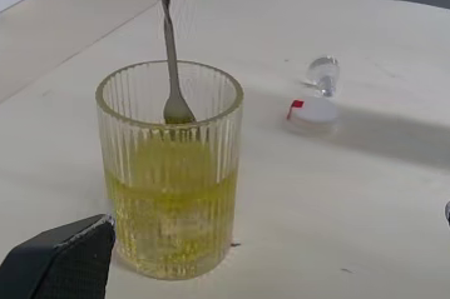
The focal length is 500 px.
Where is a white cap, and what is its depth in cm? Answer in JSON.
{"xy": [313, 115], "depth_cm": 39.2}
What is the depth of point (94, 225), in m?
0.089
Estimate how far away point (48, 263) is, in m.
0.071
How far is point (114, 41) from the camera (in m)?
0.503
